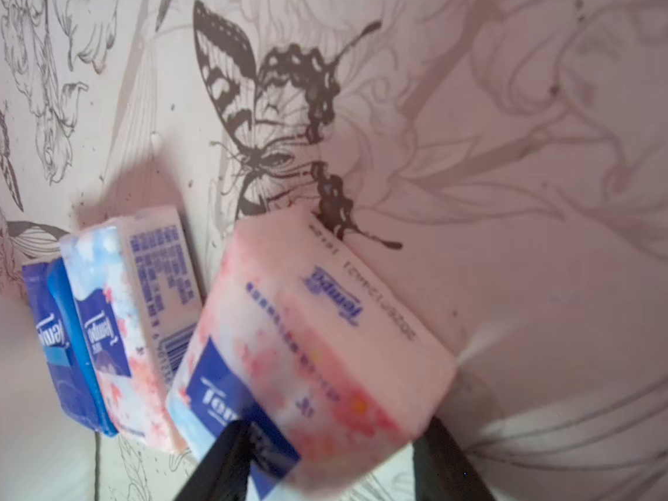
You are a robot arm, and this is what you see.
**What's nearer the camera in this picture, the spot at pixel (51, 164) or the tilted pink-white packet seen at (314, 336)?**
The tilted pink-white packet seen at (314, 336).

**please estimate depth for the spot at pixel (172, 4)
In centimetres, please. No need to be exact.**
12 centimetres.

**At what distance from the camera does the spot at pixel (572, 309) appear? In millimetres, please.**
73 millimetres.

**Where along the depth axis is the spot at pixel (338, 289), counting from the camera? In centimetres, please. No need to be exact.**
9 centimetres.

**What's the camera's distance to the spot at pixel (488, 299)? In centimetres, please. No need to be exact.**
8 centimetres.

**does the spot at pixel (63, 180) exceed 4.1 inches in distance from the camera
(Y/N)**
Y.

